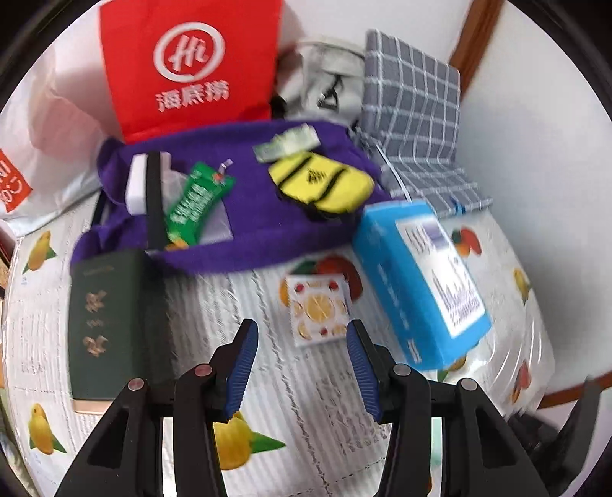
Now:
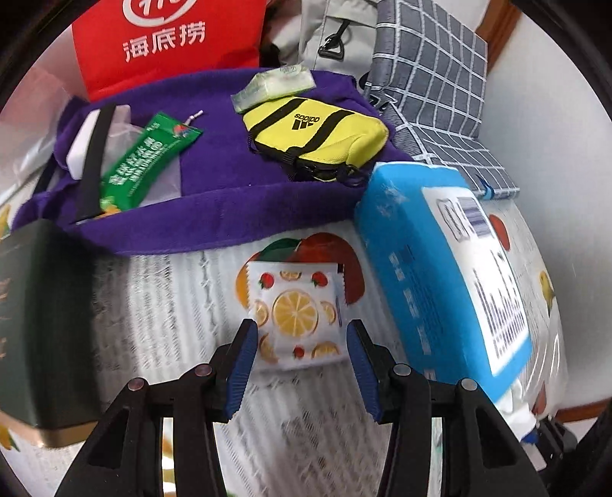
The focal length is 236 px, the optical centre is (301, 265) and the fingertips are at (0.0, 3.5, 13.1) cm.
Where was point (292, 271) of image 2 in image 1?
[315, 281]
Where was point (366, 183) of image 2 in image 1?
[359, 220]
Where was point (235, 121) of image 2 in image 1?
[260, 171]
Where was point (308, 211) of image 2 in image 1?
[322, 241]
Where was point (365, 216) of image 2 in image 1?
[359, 243]
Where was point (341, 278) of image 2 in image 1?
[347, 284]
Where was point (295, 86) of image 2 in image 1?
[305, 145]
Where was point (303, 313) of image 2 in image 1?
[324, 307]
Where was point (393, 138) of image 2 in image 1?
[379, 178]
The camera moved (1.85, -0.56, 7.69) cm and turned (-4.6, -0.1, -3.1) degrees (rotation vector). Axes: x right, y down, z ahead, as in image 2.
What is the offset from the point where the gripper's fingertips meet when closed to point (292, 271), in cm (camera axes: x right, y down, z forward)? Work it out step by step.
Same point in image 1: (315, 281)
Lens distortion: small
With the camera's turn undone = (315, 281) rotated by (4.6, 0.1, 3.1) degrees = (315, 263)
Disparity in x = 315 - 292 = 23 px
Pixels from centre = 315 - 301 = 14 px
Depth = (focal length × move right - pixels from centre × move ahead) / disparity = (236 × 1.85 - 14 × 7.69) / 23 = (436.6 - 107.66) / 23 = 328.94 / 23 = 14.3 cm
Right of the camera = (x - centre x) × depth / focal length = (292 - 301) × 14.3 / 236 = -0.5 cm
Down from the camera = (y - centre y) × depth / focal length = (271 - 265) × 14.3 / 236 = 0.4 cm
Offset = (right, down, depth) - fingertips = (-0.5, 0.4, 14.3) - (0.0, 3.5, 13.1) = (-0.5, -3.1, 1.2) cm
Between the fingers? no
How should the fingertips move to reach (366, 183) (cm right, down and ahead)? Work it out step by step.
Same point in image 1: (359, 220)
Lens distortion: too large to triangulate
Estimated depth ≈ 13.9 cm
Right of the camera ≈ 4.1 cm
Down from the camera ≈ -5.2 cm
Offset = (right, down, depth) - fingertips = (4.1, -5.2, 13.9) - (0.0, 3.5, 13.1) = (4.1, -8.7, 0.8) cm
Between the fingers? no
